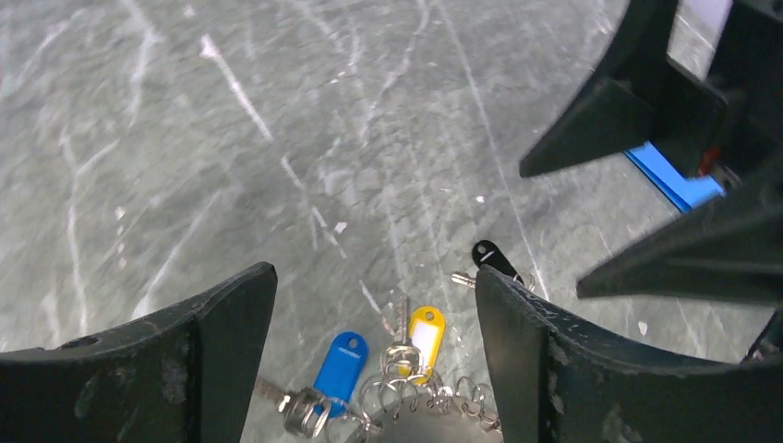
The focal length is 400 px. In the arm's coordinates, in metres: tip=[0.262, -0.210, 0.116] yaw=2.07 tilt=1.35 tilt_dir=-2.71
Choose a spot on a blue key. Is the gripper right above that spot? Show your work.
Blue key: pixel (341, 368)
Spot straight below the gripper: (329, 325)
Offset right in the image ≈ 0.009 m
Offset up in the image ≈ -0.024 m
Image right, in the arm's axes = (cos(yaw), sin(yaw)) = (cos(2.07), sin(2.07)) = (-0.479, 0.878)
Image up, in the arm's axes = (-sin(yaw), cos(yaw)) = (-0.878, -0.479)
Move = offset right · image right + offset up · image up = 0.009 · (-0.479, 0.878) + (-0.024) · (-0.878, -0.479) = (0.017, 0.019) m
Goal = tip + move = (0.262, -0.210) + (0.017, 0.019) = (0.279, -0.191) m
Distance to move = √(0.017² + 0.019²) = 0.025 m
Lined up (within 0.02 m)? 0.025 ≥ 0.02, so no
